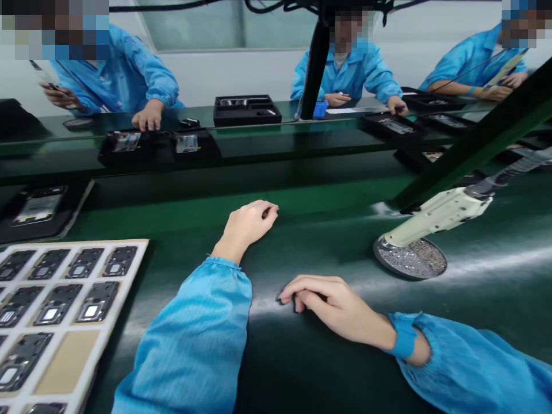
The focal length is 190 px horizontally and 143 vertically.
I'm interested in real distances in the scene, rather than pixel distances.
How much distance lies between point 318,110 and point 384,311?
0.96m

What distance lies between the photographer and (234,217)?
0.36m

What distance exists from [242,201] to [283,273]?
0.24 meters

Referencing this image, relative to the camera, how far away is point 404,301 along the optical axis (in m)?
0.31

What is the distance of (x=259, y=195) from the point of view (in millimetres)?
490

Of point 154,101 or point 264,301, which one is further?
point 154,101

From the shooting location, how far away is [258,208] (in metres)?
0.35

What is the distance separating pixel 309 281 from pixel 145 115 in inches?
35.18

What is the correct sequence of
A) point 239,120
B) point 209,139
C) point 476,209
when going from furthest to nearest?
point 239,120 → point 209,139 → point 476,209

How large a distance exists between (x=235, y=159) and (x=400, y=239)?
0.54 m

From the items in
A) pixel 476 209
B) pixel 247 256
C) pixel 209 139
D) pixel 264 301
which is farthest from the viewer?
pixel 209 139

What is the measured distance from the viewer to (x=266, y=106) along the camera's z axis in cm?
93.2

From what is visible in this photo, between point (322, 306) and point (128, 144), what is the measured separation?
0.84m

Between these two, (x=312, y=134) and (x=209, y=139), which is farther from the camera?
(x=312, y=134)

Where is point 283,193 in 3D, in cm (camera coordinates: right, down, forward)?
(1.8, -4.6, 50.2)

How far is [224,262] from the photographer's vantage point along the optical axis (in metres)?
0.29

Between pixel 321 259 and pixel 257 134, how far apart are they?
0.78m

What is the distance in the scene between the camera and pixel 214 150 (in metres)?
0.63

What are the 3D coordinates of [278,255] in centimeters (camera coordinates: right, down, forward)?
(0.5, 12.4, 35.4)

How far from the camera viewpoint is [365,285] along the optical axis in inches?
12.85

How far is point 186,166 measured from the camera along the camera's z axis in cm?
57.6

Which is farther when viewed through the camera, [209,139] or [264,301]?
[209,139]

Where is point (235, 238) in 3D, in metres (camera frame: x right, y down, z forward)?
(-0.072, 0.075, 0.322)
